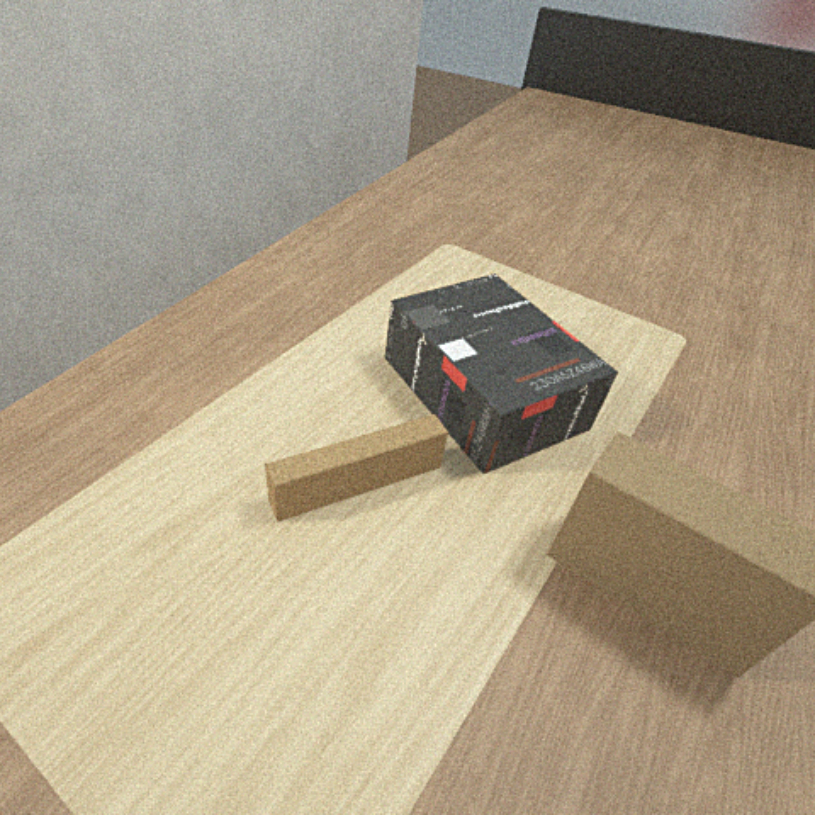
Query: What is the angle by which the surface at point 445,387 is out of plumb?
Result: 0 deg.
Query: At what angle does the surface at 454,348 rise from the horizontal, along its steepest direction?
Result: 1 deg.
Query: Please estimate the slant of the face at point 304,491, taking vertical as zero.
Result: 0 deg.
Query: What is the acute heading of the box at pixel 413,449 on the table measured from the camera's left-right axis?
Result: 28 deg.
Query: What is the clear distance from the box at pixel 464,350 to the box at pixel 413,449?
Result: 2.3 centimetres.
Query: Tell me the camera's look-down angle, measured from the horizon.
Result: 43 deg.
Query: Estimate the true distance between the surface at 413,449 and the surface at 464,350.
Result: 8.4 centimetres.
